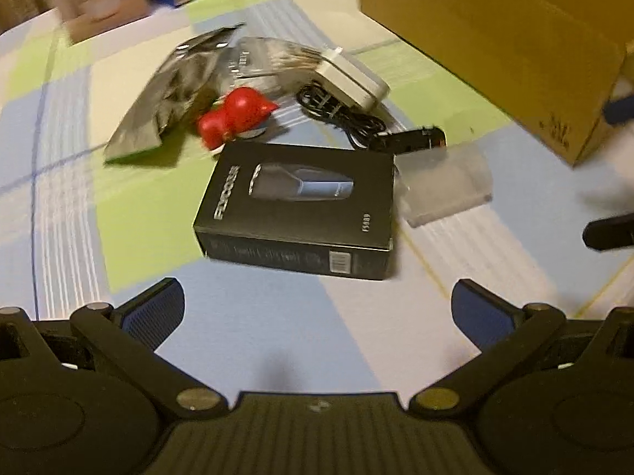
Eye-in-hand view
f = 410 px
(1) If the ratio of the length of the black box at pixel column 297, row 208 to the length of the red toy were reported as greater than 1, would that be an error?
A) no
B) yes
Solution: A
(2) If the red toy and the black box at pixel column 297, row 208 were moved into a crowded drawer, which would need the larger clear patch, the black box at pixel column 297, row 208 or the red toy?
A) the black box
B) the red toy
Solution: A
